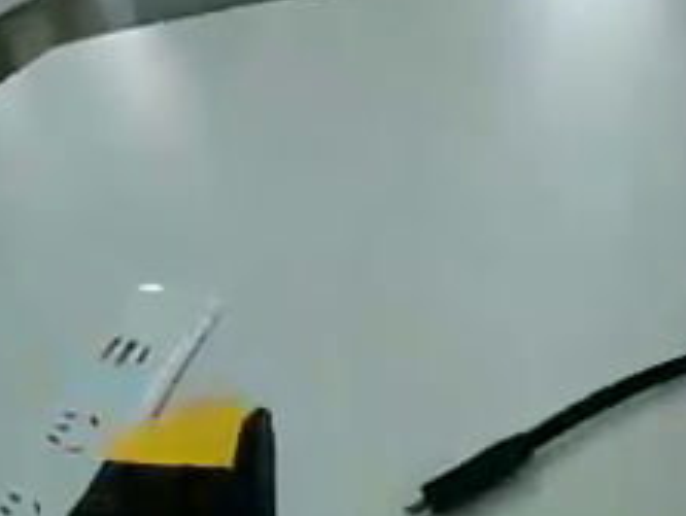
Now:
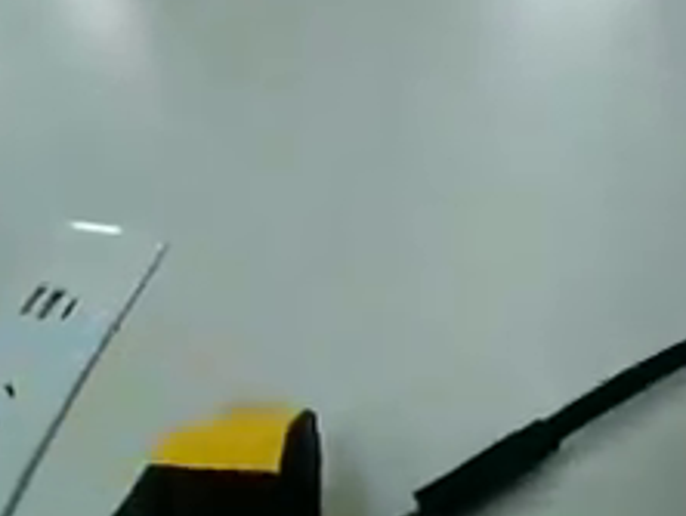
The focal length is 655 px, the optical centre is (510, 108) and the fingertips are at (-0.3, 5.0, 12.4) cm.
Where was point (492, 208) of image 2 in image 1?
[510, 264]
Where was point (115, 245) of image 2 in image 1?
[175, 303]
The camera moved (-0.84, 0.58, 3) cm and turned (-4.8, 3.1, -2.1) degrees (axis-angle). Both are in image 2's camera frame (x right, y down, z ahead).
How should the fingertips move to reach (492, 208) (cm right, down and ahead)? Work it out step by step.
In image 1: (510, 264)
Lens distortion: small
With the camera's turn undone = (510, 264) rotated by (4.8, -3.1, 2.1) degrees = (470, 206)
Disparity in x = 470 - 492 = -22 px
Pixels from centre = 470 - 510 = -40 px
Depth = (focal length * move right - pixels from centre * move ahead) / disparity = (655 * (-0.84) - (-40) * 3) / (-22) = (-550.2 - (-120)) / (-22) = -430.2 / (-22) = 19.6 cm
Right of the camera = (x - centre x) * depth / focal length = (492 - 510) * 19.6 / 655 = -0.5 cm
Down from the camera = (y - centre y) * depth / focal length = (208 - 108) * 19.6 / 655 = 3.0 cm
Offset = (right, down, depth) - fingertips = (-0.5, 3.0, 19.6) - (-0.3, 5.0, 12.4) = (-0.2, -2.0, 7.2) cm
If I closed now, would that point be between the fingertips? no
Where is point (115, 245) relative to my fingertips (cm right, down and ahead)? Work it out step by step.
In image 1: (175, 303)
Lens distortion: too large to triangulate
Estimated depth ≈ 19.4 cm
Right of the camera ≈ -13.7 cm
Down from the camera ≈ 4.8 cm
Offset = (right, down, depth) - fingertips = (-13.7, 4.8, 19.4) - (-0.3, 5.0, 12.4) = (-13.4, -0.2, 7.0) cm
If I closed now, would that point be between the fingertips? no
